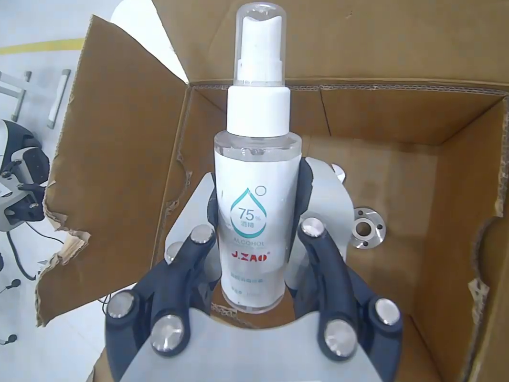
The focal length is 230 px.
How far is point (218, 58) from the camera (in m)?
0.213
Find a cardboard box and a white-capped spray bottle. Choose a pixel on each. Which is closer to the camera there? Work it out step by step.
Cardboard box: at (417, 46), depth: about 14.7 cm
White-capped spray bottle: at (258, 154), depth: about 9.5 cm
Depths: 9.5 < 14.7
Closer to the camera: white-capped spray bottle
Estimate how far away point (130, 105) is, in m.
0.189
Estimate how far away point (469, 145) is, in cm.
20.6
